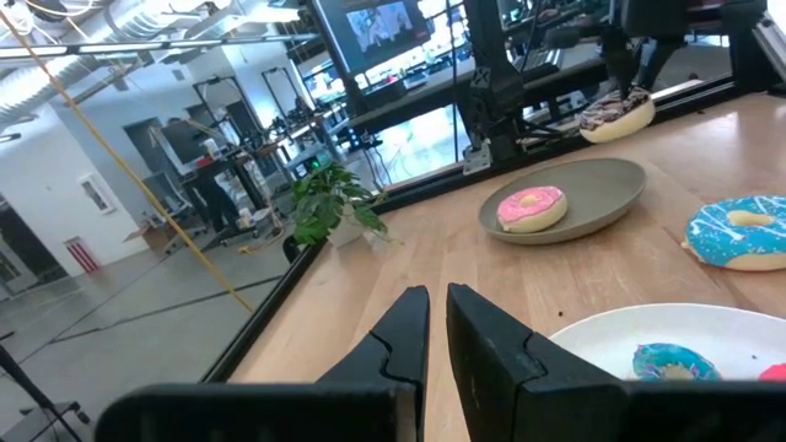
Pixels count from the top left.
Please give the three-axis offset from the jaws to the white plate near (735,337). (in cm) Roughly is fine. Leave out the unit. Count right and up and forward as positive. 20, -9, 11
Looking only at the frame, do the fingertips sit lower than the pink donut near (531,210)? yes
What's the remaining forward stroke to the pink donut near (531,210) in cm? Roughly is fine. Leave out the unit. 34
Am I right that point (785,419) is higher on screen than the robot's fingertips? no
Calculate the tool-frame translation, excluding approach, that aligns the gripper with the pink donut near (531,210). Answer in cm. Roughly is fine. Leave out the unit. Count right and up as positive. 14, -8
